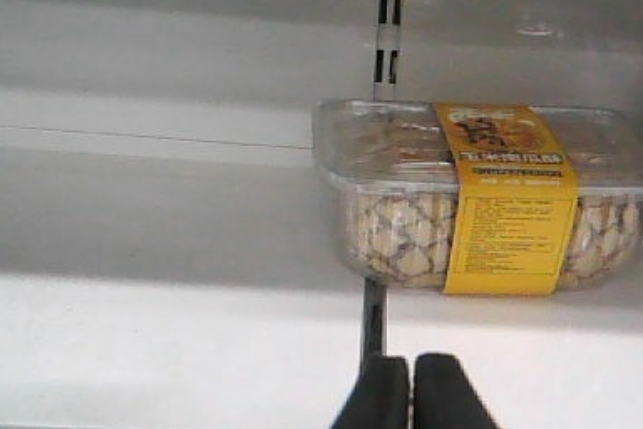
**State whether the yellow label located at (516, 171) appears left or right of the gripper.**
For the yellow label located at (516, 171), it's right.

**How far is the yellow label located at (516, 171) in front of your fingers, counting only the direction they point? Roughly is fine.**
The yellow label located at (516, 171): 35 cm.

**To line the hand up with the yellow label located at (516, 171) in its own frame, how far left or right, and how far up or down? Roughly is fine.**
The gripper should go 7 cm to the right and 8 cm down.

